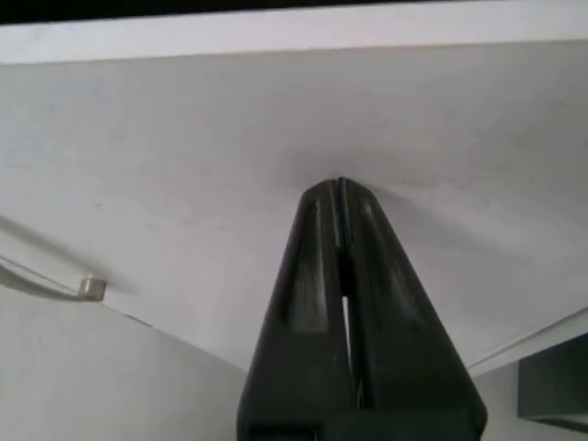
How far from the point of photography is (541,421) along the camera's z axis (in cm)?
78.4

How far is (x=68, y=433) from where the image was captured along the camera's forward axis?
89.9 cm

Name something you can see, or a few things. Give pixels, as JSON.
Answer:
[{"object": "white door panel", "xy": [526, 152]}]

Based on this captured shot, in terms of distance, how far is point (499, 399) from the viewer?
32.43 inches

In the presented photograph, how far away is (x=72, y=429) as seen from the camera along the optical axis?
2.966ft

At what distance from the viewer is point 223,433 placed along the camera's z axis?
0.852m
